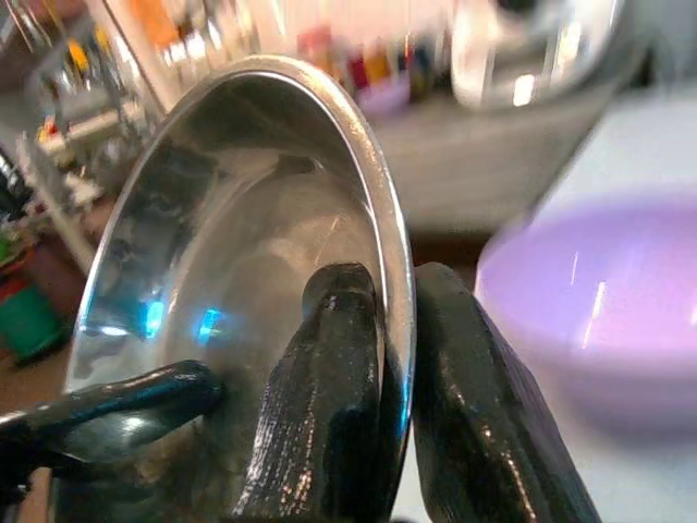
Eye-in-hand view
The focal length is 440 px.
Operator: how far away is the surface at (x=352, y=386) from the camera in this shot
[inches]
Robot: 2.4
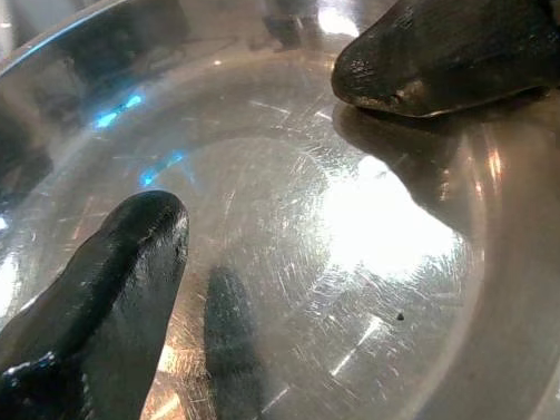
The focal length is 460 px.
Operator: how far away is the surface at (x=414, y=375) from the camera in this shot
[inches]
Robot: 3.5
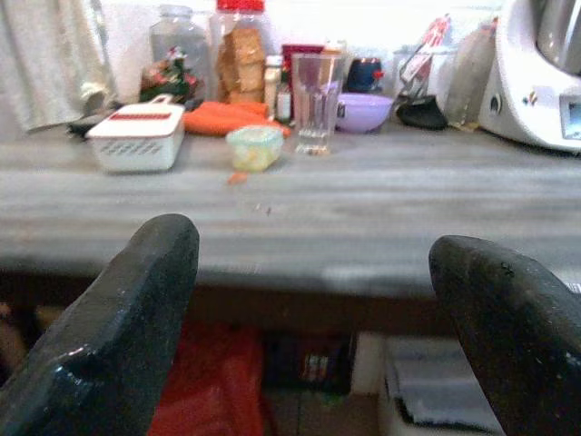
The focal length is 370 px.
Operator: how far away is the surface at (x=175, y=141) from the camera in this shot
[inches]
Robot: 20.0
